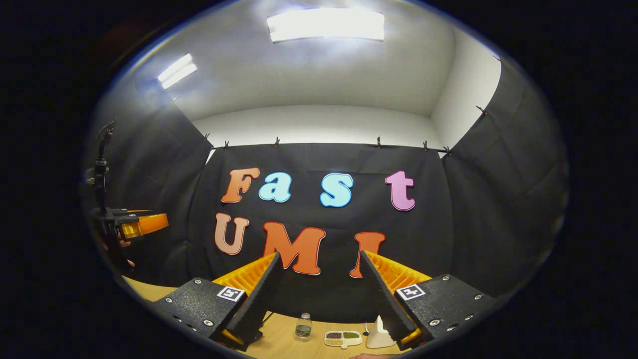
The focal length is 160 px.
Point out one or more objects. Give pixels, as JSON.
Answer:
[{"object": "wooden bench", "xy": [279, 339]}, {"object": "small glass bottle", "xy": [302, 326]}]

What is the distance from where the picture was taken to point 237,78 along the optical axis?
1.575m

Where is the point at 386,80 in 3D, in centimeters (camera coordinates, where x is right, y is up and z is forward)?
(90.6, 158.1, 162.4)

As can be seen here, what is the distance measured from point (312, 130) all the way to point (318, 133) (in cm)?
9.3

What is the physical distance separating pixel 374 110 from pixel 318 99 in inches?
34.82

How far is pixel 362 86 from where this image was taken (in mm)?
1803

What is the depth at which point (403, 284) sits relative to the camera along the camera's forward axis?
8.1 cm

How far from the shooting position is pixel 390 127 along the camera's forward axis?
6.633 feet

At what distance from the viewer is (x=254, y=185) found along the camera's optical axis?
933mm

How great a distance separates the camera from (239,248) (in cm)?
73.9

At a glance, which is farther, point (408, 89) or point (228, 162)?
point (408, 89)

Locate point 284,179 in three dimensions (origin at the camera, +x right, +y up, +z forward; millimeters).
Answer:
(-208, 14, 922)

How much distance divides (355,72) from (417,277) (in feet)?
7.573

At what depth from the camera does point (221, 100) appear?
1.942 m

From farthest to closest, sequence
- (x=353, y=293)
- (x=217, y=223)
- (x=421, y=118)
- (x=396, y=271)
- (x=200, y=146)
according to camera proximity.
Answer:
(x=421, y=118), (x=200, y=146), (x=217, y=223), (x=353, y=293), (x=396, y=271)

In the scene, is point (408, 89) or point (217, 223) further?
point (408, 89)

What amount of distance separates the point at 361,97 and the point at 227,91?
6.789ft

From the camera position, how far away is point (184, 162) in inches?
36.51
